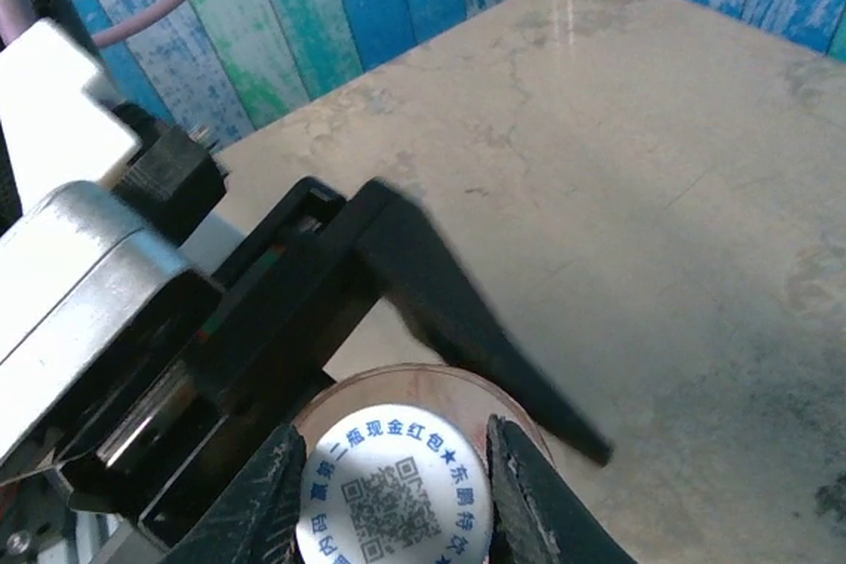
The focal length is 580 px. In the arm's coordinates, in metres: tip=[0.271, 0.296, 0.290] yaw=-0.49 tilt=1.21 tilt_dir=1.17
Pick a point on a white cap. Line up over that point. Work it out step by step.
White cap: pixel (393, 517)
Going straight down, the gripper lands at: (398, 453)
Offset right in the image: about 0.002 m
Offset up in the image: about -0.014 m
Image right, in the arm's axes = (cos(yaw), sin(yaw)) = (cos(-0.49), sin(-0.49)) = (0.882, -0.471)
Image up, in the arm's axes = (-sin(yaw), cos(yaw)) = (0.471, 0.882)
Move = offset right * image right + offset up * image up = 0.002 * (0.882, -0.471) + (-0.014) * (0.471, 0.882) = (-0.005, -0.013) m
Goal = tip + move = (0.271, 0.296) + (-0.005, -0.013) = (0.266, 0.283) m
Length of the move = sqrt((-0.005)^2 + (-0.013)^2) = 0.014 m
Lined up to begin with (within 0.02 m)? 0.014 < 0.02, so yes
